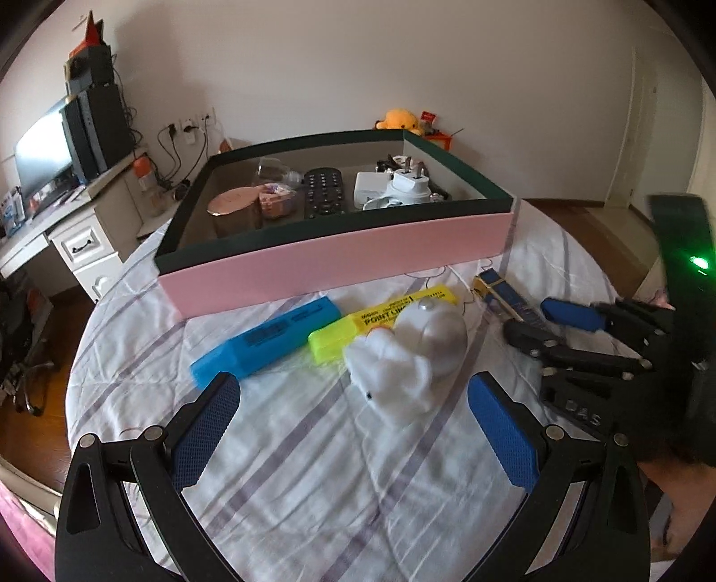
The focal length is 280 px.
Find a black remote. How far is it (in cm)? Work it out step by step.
Pixel: (321, 185)
Edges: (304, 193), (343, 191)
Span in pixels = √((343 - 304)² + (193 - 191)²) = 39 px
Physical span ≈ 4.0 cm
Distance = focal length × physical span / span in pixels = 280 × 4.0 / 39 = 28.7 cm
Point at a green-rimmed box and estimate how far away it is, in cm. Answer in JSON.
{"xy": [190, 259], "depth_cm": 15.6}
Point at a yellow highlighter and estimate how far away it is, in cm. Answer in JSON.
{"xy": [326, 342], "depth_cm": 15.5}
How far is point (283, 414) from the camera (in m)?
0.136
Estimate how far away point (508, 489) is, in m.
0.097
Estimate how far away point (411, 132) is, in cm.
32.2
